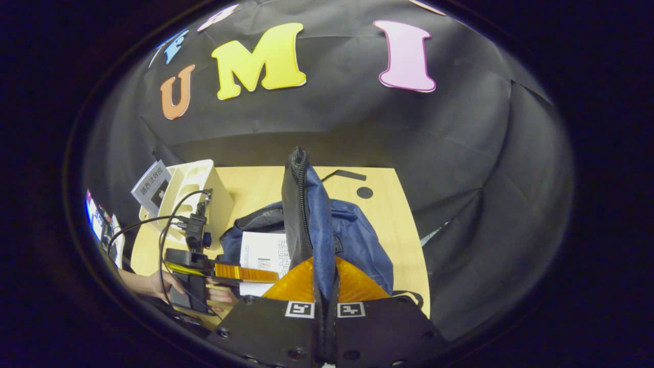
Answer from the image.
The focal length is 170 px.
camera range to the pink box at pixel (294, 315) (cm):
pink box not visible
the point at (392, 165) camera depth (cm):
62.8
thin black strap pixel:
(345, 174)
